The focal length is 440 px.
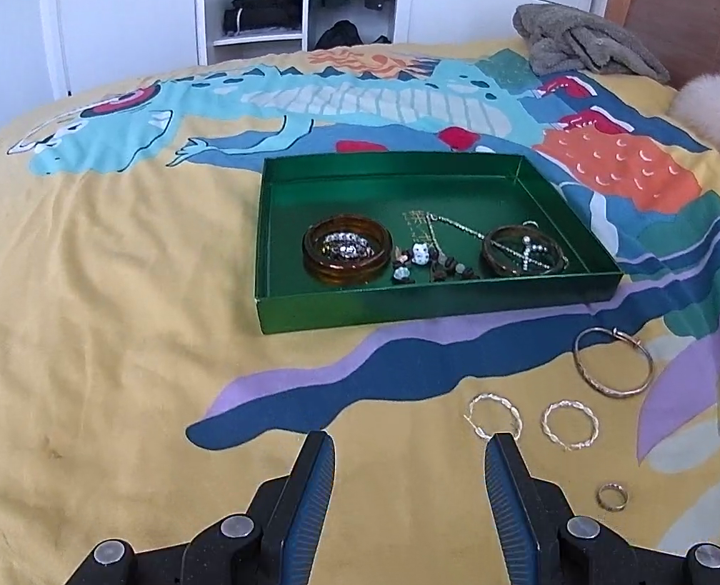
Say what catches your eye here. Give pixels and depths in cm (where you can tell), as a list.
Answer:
- big hoop (613, 360)
- bed (41, 356): 28.9 cm

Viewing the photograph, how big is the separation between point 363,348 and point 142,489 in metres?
0.18

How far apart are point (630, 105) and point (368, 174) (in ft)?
1.66

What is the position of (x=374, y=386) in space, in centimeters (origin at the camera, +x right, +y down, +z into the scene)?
(0.9, 6.1, 28.0)

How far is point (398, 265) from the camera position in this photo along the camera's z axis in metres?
0.36

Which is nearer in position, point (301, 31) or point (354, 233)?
point (354, 233)

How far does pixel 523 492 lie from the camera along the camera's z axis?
0.08 metres

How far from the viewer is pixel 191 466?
24.0cm

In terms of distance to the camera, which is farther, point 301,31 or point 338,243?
point 301,31

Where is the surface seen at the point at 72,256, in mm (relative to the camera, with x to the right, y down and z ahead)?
(-294, -42, 378)

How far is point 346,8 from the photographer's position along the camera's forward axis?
158.0cm

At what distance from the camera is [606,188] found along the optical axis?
0.46 m

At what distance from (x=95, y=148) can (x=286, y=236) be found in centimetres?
44.4

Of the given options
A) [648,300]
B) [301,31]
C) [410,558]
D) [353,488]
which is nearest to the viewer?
[410,558]

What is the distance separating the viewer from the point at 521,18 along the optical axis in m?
0.91

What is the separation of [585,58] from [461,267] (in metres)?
0.70

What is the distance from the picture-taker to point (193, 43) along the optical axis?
183.6 centimetres

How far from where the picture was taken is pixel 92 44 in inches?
69.29
